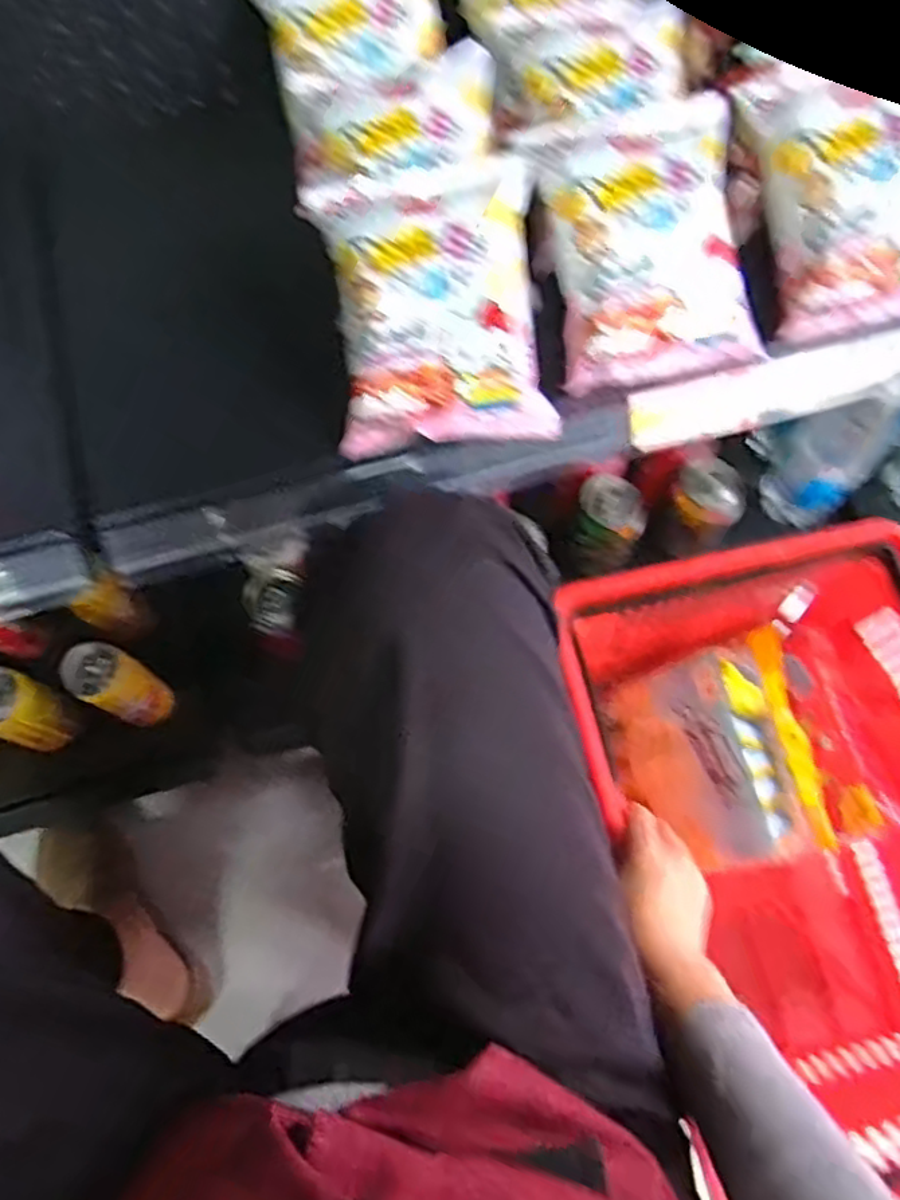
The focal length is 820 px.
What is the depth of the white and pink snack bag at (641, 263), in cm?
55.3
